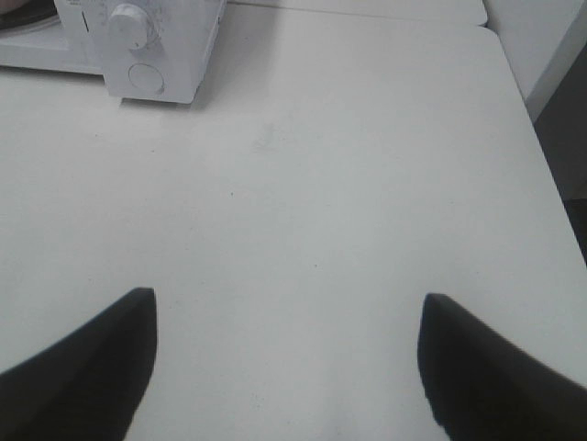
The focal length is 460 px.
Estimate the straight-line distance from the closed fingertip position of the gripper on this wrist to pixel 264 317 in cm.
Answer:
24.4

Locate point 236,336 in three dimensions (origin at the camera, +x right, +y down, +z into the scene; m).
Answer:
(-0.043, 0.100, 0.346)

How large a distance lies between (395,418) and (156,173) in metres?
0.299

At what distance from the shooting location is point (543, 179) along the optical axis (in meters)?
0.466

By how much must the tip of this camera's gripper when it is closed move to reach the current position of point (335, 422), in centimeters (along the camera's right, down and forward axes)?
(2.8, 11.5, 19.0)

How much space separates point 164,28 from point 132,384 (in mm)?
394

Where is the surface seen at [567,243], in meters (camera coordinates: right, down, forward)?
(0.247, 0.035, 0.418)

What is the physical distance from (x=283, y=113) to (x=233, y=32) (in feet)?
0.550

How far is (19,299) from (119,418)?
32.2 centimetres

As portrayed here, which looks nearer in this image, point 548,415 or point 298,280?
point 548,415

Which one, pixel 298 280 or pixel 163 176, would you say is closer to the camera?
pixel 298 280

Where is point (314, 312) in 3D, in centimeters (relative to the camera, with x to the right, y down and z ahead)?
(1.6, 8.5, 36.0)

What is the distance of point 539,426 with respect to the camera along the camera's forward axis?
8.3 cm

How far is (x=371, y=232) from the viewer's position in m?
0.412

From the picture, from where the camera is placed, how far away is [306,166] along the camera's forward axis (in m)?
0.459

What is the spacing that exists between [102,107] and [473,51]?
0.461 m

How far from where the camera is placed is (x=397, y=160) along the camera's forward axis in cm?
47.1

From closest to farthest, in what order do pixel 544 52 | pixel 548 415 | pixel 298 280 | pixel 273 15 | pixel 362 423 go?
pixel 548 415, pixel 362 423, pixel 298 280, pixel 544 52, pixel 273 15

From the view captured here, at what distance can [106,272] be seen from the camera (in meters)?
0.379

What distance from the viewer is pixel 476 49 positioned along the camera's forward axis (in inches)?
23.73

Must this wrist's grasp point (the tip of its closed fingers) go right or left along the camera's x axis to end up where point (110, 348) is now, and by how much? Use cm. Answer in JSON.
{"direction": "left", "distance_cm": 3.8}

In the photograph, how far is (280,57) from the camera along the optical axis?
57.1 centimetres

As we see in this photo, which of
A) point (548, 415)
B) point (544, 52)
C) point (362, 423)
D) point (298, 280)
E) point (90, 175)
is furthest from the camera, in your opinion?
point (544, 52)

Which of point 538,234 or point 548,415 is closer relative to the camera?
point 548,415

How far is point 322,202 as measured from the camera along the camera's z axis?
431mm

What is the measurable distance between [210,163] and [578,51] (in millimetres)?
415

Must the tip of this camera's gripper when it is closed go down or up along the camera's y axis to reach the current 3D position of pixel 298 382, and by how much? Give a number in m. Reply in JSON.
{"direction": "down", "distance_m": 0.095}
